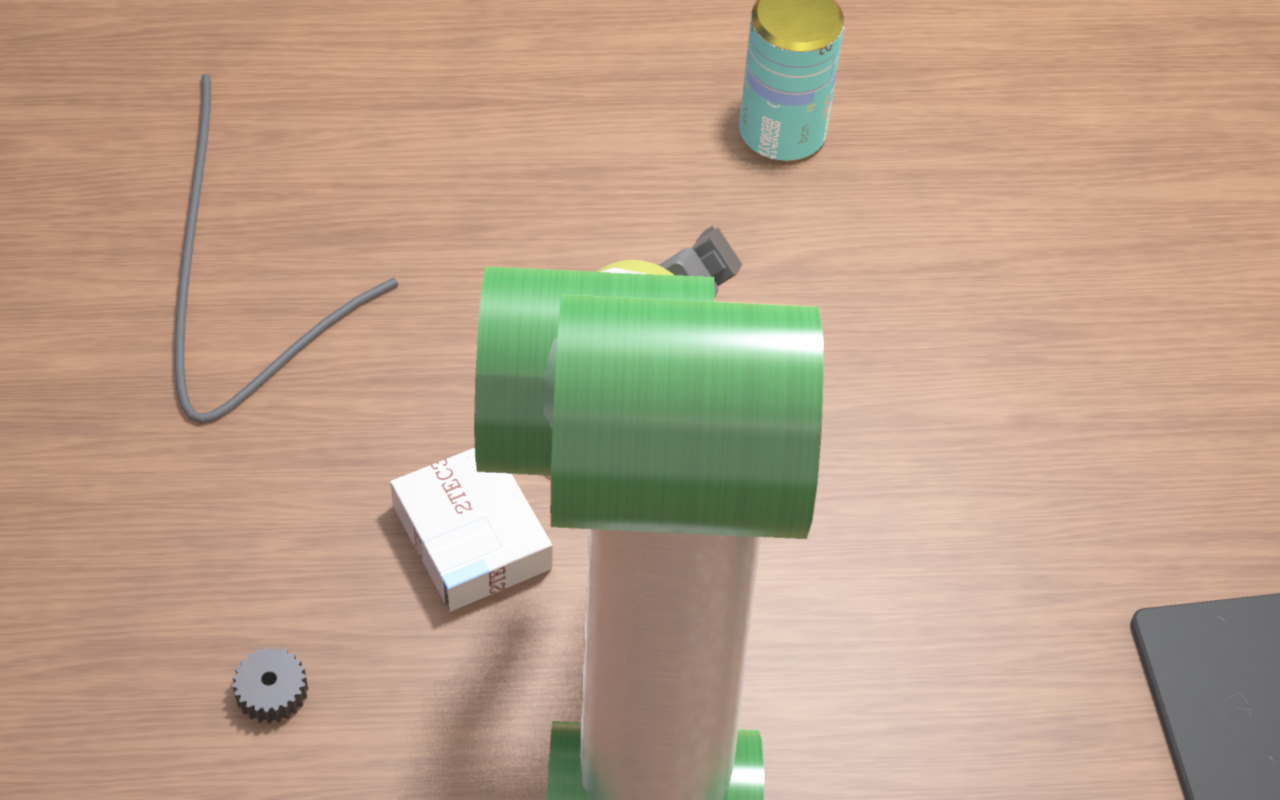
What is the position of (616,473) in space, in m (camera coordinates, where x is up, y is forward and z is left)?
(-0.029, 0.828, 0.009)

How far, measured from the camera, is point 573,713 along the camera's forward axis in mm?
1303

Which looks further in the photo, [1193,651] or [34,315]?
[34,315]

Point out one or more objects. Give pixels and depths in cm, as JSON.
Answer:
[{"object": "can", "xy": [790, 76], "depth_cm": 149.9}]

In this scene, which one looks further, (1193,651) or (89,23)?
(89,23)

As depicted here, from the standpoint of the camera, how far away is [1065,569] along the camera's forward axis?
1377 mm

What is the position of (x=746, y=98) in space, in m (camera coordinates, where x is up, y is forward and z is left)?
(0.220, 1.548, -0.078)

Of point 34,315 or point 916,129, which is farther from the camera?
point 916,129

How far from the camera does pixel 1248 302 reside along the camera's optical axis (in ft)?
4.967

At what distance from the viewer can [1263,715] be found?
4.286ft

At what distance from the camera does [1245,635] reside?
1339mm

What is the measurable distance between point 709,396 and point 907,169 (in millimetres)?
790

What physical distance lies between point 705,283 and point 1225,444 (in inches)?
23.97

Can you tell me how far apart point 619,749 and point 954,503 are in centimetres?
49.3

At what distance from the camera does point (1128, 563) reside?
4.532 ft

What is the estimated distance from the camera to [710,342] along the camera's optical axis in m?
0.833

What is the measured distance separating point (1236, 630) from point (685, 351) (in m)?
0.646

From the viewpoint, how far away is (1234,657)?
1330 millimetres
